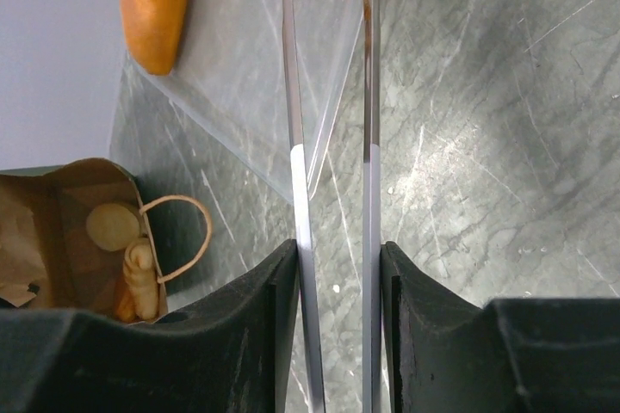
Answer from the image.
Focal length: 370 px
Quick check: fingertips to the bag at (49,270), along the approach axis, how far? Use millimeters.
129 mm along the approach axis.
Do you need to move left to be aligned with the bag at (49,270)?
yes
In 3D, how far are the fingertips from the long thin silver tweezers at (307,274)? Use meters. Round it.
Something like 0.02 m.
